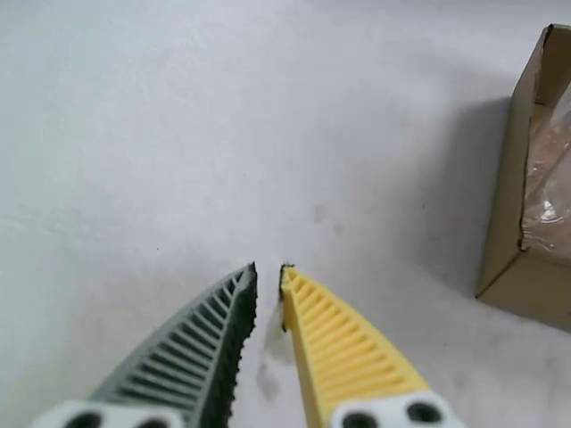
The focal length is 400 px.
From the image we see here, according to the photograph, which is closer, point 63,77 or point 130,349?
point 130,349

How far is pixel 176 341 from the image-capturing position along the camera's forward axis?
0.10 metres

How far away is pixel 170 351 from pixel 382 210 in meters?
0.15

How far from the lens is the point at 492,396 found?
0.17 metres

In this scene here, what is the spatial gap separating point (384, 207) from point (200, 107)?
0.476 ft

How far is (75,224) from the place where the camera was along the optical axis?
233 mm

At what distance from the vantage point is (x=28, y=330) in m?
0.20

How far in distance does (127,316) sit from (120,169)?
0.10 metres

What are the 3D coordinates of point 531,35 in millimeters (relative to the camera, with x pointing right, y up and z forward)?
(176, 130, 289)

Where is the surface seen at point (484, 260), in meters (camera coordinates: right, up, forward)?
(0.096, -0.022, 0.195)

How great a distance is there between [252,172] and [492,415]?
0.17m

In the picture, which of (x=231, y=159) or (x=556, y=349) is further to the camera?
(x=231, y=159)

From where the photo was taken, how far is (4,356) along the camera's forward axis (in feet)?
0.63

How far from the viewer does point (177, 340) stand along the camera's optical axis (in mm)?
99

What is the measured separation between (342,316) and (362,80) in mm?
213

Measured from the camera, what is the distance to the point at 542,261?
0.484 ft

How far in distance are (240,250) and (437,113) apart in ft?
0.50

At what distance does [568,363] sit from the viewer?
17.0cm

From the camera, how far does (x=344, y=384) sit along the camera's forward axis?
3.38 inches

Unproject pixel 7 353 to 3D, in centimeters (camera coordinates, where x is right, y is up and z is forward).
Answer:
(-13.4, -6.6, 19.4)
